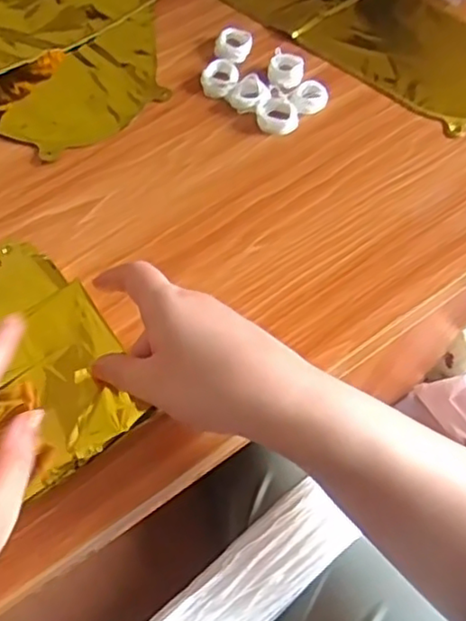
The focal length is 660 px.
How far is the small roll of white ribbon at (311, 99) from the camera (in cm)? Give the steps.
Edge pixels: (295, 107), (325, 87)
Physical span ≈ 2.8 cm
Apparent span = √((325 - 295)² + (107 - 87)²) = 36 px
Distance from the camera = focal length × physical span / apparent span = 660 × 2.8 / 36 = 51.3 cm
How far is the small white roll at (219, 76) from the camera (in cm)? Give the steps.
Edge pixels: (219, 58), (219, 99)
Physical span ≈ 3.2 cm
Apparent span = 99 - 58 = 41 px
Distance from the camera = focal length × physical span / apparent span = 660 × 3.2 / 41 = 51.5 cm
